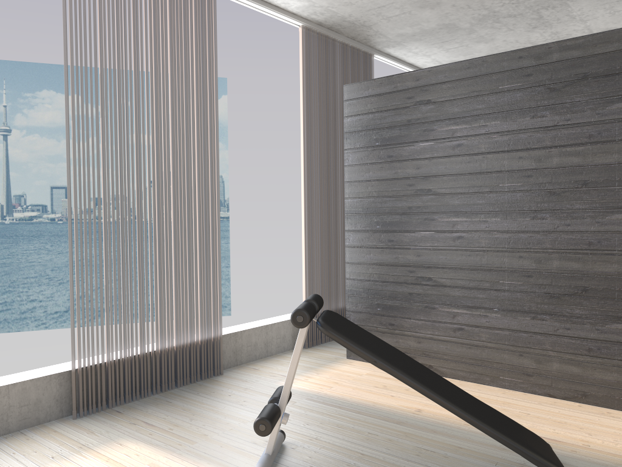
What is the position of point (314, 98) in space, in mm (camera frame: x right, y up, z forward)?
(34, 1166, 4649)

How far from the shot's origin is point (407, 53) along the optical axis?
547cm

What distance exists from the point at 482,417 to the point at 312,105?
10.3ft

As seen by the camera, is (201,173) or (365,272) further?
(365,272)

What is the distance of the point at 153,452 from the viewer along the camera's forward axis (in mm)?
2588

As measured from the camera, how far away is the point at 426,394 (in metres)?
2.15

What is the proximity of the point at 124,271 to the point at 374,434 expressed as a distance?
1730 mm

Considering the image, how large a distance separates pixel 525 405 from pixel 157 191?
2.60 metres

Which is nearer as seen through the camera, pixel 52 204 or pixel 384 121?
pixel 384 121

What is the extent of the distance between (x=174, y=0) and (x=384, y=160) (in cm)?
180

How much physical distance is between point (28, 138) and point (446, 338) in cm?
3104

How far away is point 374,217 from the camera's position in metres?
4.05

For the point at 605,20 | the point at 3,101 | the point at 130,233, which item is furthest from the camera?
the point at 3,101

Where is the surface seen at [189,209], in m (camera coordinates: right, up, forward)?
(-0.82, 0.16, 3.62)

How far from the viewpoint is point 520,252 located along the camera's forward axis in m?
3.38

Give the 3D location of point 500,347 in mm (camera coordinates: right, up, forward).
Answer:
(1223, -734, 3470)

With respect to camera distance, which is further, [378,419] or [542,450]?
[378,419]

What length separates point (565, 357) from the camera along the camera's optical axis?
3226 mm

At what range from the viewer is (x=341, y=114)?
195 inches

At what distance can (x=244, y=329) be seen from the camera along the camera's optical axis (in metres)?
4.16

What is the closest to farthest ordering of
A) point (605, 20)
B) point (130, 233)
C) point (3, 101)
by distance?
point (130, 233) → point (605, 20) → point (3, 101)

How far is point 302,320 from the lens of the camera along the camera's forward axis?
217cm

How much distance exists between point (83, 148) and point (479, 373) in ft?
9.29
